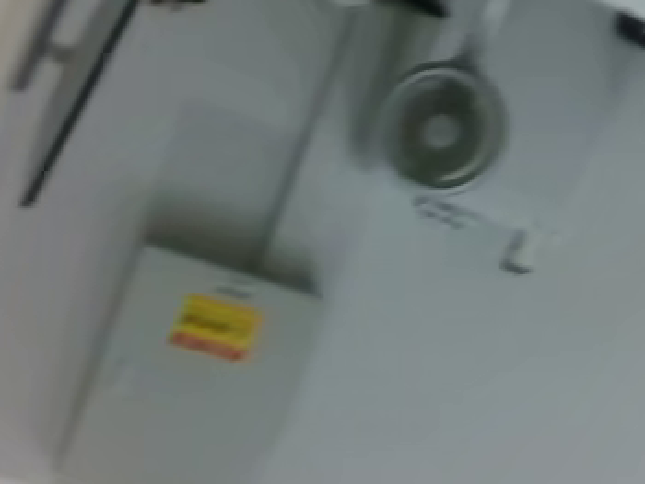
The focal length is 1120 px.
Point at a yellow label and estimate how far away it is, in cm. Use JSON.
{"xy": [218, 328], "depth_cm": 246.7}
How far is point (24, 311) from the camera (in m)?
2.40
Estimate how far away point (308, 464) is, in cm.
256.3
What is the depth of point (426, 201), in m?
2.51
